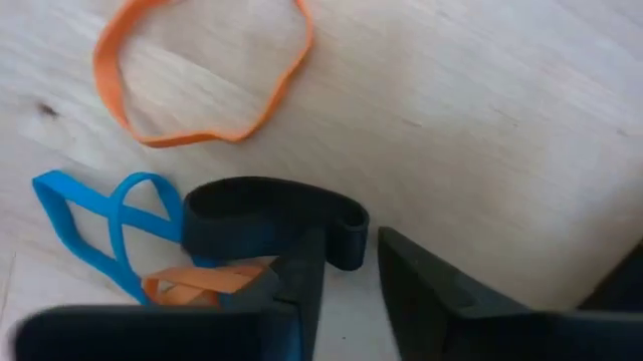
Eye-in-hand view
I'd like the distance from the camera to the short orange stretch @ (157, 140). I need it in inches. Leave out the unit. 3.9
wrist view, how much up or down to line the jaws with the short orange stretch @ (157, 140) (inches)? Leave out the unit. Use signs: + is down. -1.3
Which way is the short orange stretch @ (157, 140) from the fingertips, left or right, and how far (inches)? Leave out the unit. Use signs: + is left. 2.4
